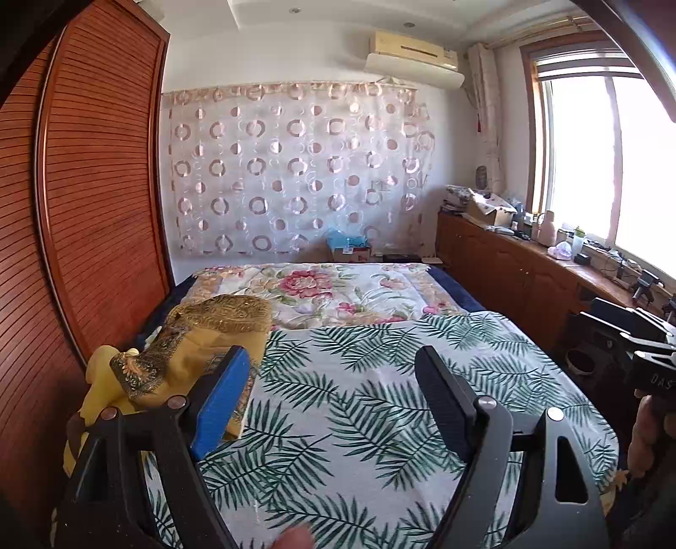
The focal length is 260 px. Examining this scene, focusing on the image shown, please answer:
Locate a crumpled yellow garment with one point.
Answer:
(99, 376)

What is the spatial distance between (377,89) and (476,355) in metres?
1.92

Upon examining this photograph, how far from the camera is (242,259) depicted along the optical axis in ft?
6.22

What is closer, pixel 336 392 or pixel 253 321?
pixel 336 392

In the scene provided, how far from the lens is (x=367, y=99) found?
60.73 inches

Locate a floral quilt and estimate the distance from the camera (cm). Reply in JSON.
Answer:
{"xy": [321, 287], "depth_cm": 115.7}

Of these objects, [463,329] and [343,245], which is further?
[343,245]

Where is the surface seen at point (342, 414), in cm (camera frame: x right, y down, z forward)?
(1.4, 15.8, 28.9)

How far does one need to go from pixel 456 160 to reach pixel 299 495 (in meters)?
2.29

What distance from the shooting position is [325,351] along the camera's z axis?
39.8 centimetres

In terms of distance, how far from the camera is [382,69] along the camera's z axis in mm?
1388

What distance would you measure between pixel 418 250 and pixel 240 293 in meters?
1.54

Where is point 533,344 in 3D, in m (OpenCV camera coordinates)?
(0.383, 0.114, 0.375)

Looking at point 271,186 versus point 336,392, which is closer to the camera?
point 336,392

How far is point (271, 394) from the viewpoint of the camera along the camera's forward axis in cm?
31.5

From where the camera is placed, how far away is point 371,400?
308 millimetres

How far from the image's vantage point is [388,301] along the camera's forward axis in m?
1.05

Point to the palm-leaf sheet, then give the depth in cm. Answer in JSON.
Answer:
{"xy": [380, 379], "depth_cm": 34.1}

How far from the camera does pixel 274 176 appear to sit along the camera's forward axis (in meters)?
1.70

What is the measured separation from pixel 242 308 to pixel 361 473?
31.6 cm

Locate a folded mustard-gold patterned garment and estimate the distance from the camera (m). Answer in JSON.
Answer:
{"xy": [203, 338], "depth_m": 0.335}

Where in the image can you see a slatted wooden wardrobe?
(84,211)
